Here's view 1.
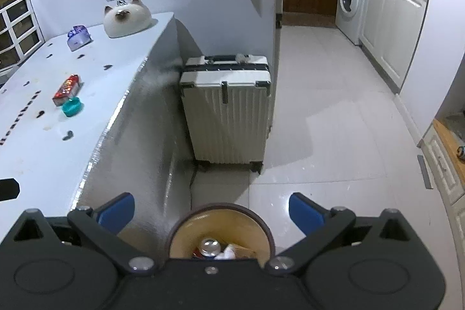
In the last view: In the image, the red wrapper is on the left.
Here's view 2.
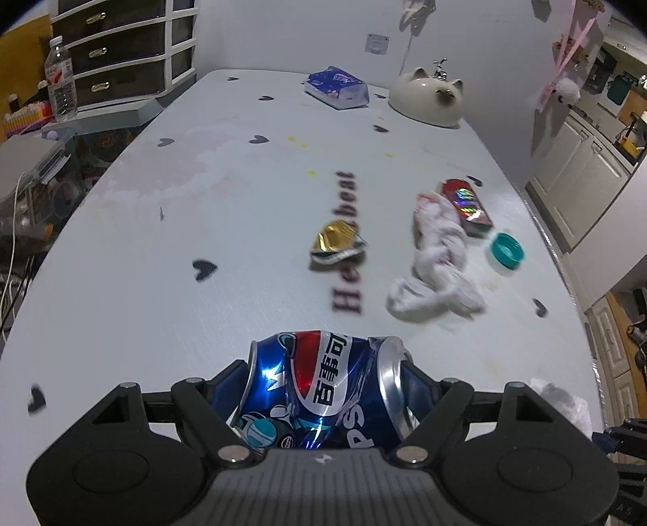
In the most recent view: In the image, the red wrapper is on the right.
